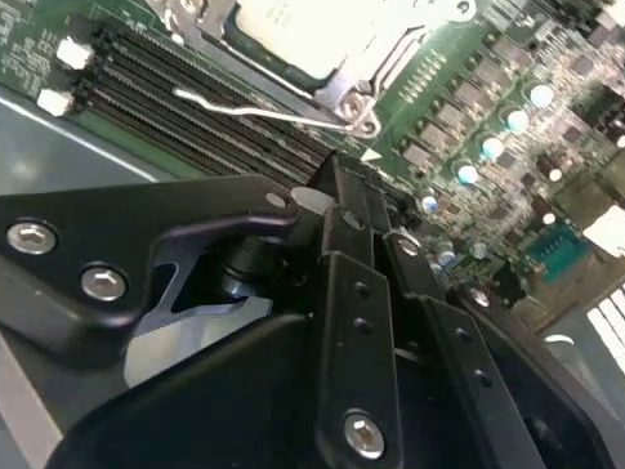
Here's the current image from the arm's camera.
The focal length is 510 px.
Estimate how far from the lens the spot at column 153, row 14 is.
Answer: 18.1 centimeters
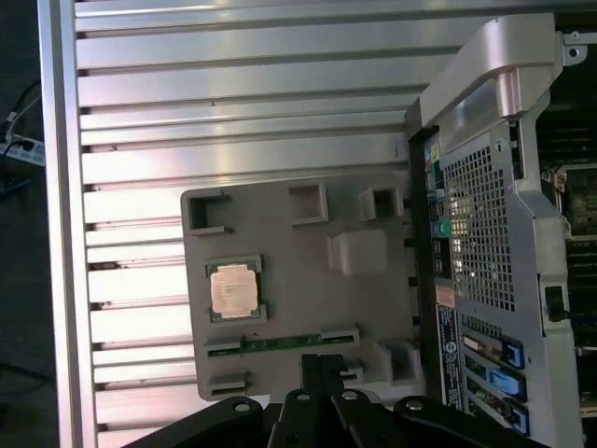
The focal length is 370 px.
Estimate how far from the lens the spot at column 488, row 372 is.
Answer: 28.0 centimeters
